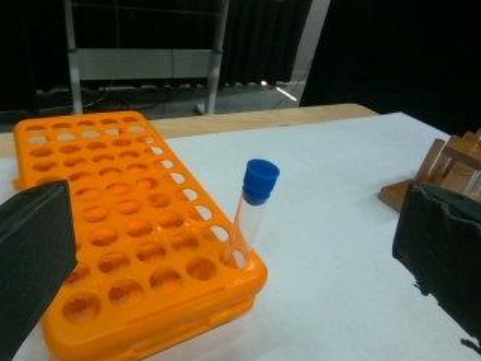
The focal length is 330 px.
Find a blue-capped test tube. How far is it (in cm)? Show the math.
Location: (262, 172)
Opposite edges: (236, 210), (262, 217)
Size in the image = √((262 − 236)² + (217 − 210)²) = 27 px
Actual size ≈ 1.4 cm
Depth = focal length × actual size / size in the image = 330 × 1.4 / 27 = 17.1 cm
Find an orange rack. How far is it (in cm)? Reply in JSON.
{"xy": [151, 291], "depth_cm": 17.4}
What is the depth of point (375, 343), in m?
0.217
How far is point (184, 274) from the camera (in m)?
0.184
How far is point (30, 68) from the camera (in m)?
1.399
